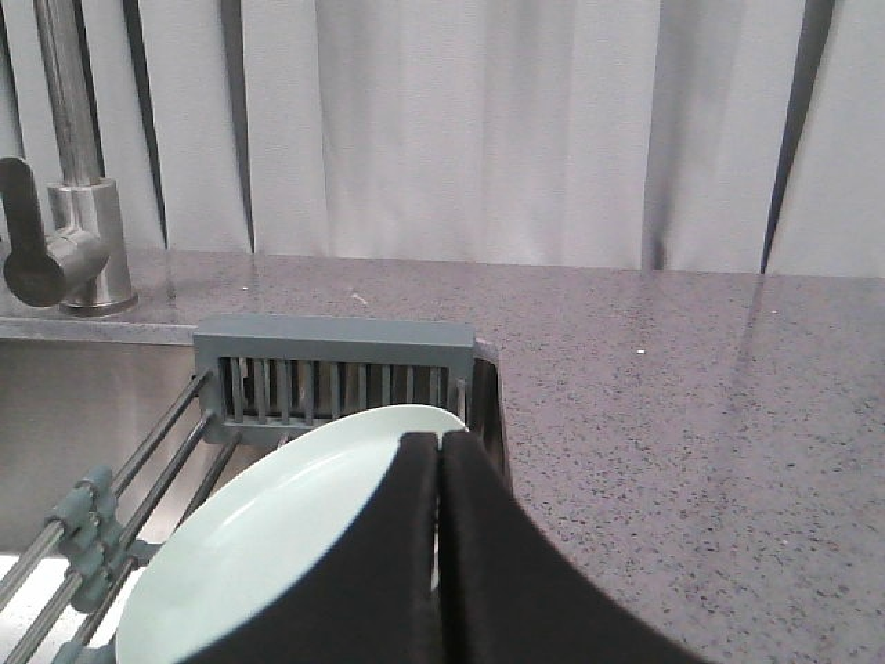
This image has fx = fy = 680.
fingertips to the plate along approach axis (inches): 8
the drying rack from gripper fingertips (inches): 13
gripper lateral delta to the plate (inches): 4 left
